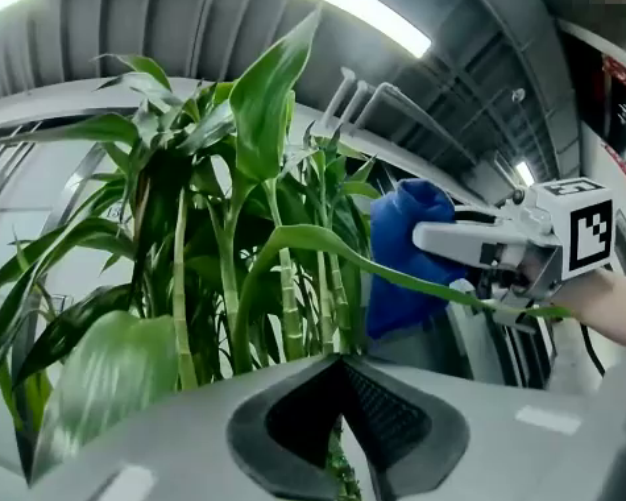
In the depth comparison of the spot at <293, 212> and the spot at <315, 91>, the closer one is the spot at <293, 212>.
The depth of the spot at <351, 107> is 59 inches.
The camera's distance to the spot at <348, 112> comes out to 60 inches.
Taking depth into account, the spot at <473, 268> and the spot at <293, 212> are 9 inches apart.
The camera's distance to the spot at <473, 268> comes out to 5 inches.
